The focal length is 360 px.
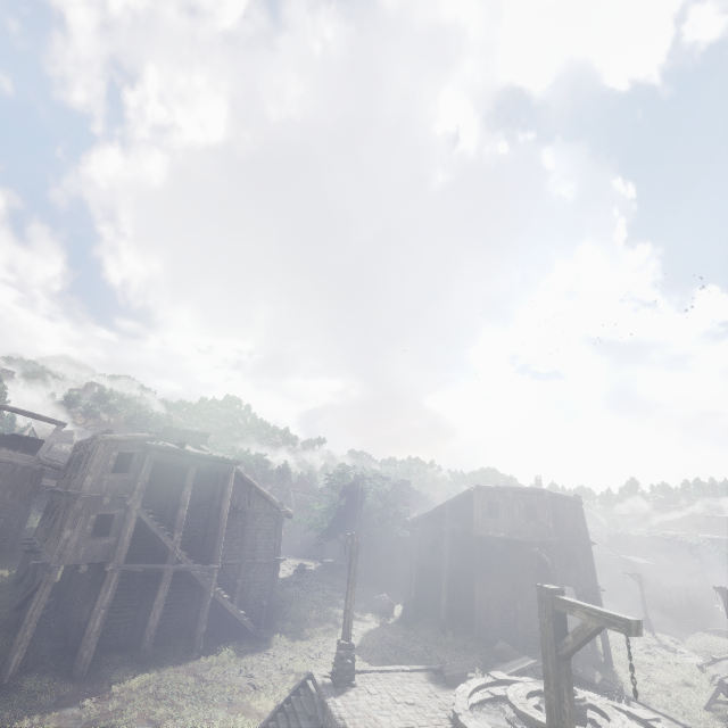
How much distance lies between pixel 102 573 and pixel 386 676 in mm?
14203

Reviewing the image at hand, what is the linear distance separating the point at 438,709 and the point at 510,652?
1134cm

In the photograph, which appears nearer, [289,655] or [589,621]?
[589,621]

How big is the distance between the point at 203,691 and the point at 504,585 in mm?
18877

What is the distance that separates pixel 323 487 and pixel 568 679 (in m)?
63.0

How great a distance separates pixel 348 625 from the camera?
13.4 meters

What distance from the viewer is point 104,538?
54.2 feet

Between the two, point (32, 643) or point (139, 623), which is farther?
point (139, 623)

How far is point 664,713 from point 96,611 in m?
22.3

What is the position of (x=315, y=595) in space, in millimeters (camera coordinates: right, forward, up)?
(-3872, 29156, -18542)

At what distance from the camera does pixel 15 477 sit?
81.1 feet

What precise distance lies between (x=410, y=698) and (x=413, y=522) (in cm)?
1855

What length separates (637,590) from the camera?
167ft

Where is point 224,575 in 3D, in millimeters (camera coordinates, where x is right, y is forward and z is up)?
(-8260, 21578, -12509)

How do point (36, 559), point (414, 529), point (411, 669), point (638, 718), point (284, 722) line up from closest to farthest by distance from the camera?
1. point (638, 718)
2. point (284, 722)
3. point (411, 669)
4. point (36, 559)
5. point (414, 529)

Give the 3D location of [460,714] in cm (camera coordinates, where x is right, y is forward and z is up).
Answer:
(266, 1009, -972)

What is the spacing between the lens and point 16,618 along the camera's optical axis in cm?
1719

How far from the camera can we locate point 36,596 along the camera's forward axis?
14.7 m

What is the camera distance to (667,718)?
41.3 feet

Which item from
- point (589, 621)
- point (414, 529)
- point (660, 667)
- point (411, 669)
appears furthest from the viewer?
point (414, 529)

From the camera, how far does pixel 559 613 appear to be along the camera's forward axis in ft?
18.4

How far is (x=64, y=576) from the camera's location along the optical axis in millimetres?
21922

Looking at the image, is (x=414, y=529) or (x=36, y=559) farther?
(x=414, y=529)
